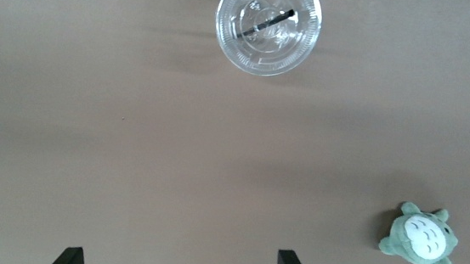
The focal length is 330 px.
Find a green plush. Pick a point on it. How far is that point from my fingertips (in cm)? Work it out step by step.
Where the fingertips would meet: pixel (184, 257), depth ≈ 16.4 cm
Green plush: pixel (420, 238), depth ≈ 47.0 cm
Ahead = object depth - fingertip depth = 47.0 - 16.4 = 30.6 cm
Right of the fingertips ≈ 32.0 cm
Down from the fingertips ≈ 8.5 cm
Total distance = sqrt(ahead^2 + right^2 + down^2) = sqrt(30.6^2 + 32.0^2 + 8.5^2) = 45.1 cm
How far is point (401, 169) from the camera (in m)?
0.501
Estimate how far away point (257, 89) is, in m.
0.465
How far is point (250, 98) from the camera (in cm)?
46.9
